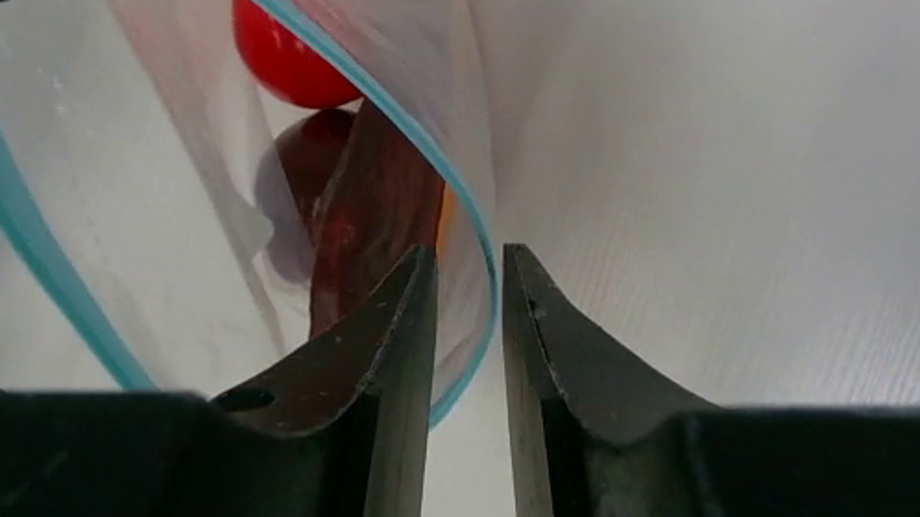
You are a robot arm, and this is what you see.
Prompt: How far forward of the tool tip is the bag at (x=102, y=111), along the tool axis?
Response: 9.6in

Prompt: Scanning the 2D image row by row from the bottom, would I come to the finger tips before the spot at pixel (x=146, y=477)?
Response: no

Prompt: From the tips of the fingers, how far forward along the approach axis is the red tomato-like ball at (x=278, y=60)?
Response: 6.6in

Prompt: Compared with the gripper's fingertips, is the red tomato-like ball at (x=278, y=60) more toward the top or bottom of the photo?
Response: top

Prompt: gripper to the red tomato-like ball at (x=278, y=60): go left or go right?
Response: left

